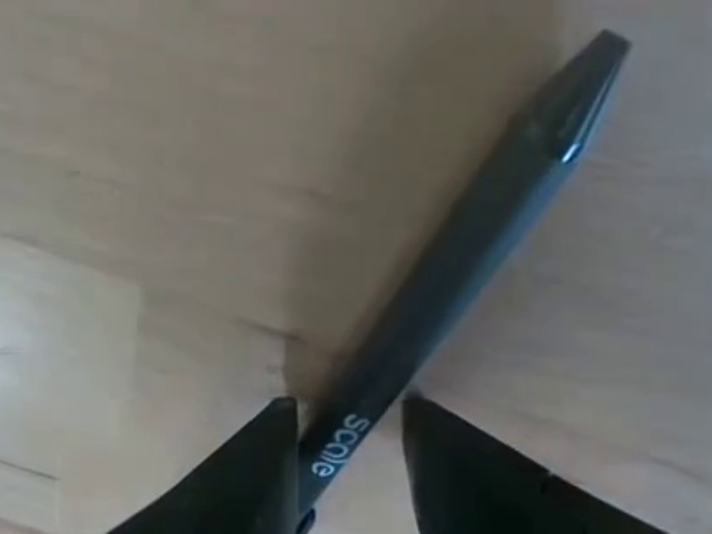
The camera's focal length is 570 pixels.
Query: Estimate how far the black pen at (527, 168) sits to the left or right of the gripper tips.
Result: right: 0.7 inches
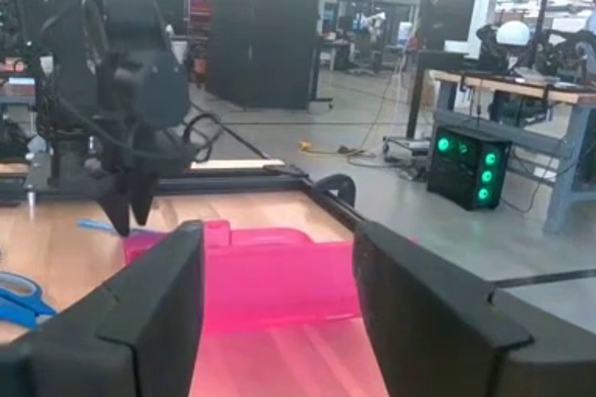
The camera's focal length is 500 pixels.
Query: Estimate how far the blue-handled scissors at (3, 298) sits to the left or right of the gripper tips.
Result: left: 8.5 inches
